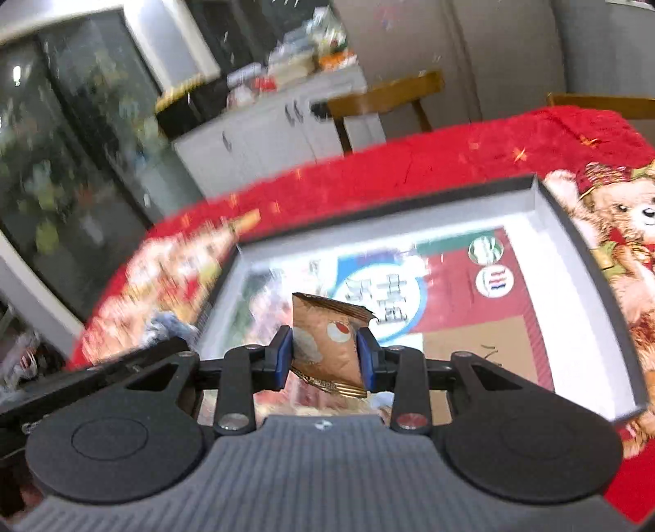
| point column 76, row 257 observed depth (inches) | 49.3 |
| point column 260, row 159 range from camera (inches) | 72.0 |
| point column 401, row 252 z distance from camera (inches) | 10.5 |
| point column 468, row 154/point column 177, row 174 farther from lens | point column 177, row 174 |
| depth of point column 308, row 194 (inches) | 17.2 |
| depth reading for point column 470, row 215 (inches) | 10.0 |
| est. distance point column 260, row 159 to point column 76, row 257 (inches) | 49.9 |
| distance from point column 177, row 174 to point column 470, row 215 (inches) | 90.2 |
